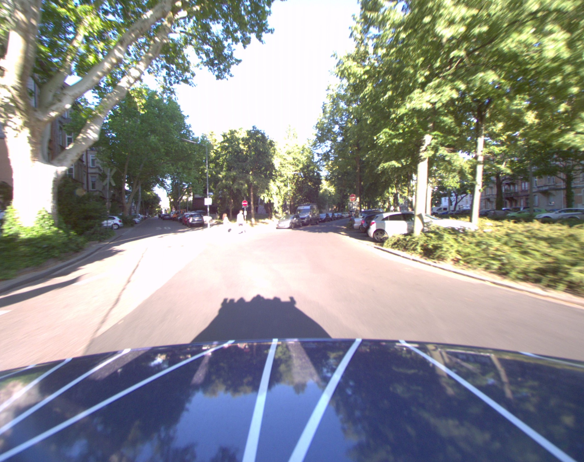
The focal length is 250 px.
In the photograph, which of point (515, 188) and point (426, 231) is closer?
point (426, 231)

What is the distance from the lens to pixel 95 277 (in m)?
6.53

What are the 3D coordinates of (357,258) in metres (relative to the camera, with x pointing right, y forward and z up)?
(2.15, 8.54, -0.88)

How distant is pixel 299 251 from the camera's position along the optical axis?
32.5 feet

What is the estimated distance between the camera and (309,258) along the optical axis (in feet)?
27.3

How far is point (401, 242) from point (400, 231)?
2.20 m

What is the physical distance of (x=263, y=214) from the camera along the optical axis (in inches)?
1700

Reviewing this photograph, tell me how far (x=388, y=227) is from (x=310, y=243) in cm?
368

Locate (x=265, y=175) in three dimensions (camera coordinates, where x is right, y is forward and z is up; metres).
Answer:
(-3.50, 31.63, 7.30)

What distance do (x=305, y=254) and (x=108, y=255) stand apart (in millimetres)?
8086

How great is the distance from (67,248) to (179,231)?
48.9 ft

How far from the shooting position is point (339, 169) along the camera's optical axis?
97.9 ft

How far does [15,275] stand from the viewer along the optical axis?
19.6 feet

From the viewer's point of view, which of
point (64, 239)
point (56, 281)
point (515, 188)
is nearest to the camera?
point (56, 281)

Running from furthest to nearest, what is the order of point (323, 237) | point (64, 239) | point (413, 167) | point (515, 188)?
point (515, 188)
point (323, 237)
point (413, 167)
point (64, 239)

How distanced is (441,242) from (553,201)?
5871cm

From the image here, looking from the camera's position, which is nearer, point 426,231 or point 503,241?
point 503,241

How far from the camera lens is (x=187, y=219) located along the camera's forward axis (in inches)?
1118

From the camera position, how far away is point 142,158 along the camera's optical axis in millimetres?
30138

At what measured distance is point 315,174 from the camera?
35.2 metres

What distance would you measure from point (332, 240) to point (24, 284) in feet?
38.4

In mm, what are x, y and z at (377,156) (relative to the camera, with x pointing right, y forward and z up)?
(3445, 10092, 3049)

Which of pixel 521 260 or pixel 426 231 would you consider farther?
pixel 426 231
